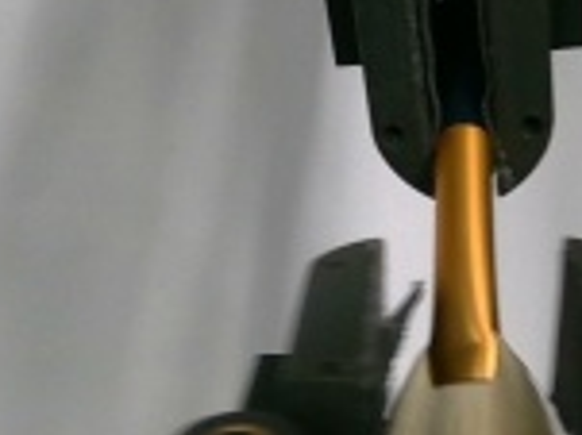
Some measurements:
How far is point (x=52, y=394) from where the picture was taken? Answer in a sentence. It's about 208 millimetres away.
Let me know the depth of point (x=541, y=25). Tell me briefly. Estimated at 95 millimetres.
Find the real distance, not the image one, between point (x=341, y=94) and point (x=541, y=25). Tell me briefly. 131 millimetres
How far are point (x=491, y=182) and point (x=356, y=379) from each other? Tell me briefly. approx 28 millimetres
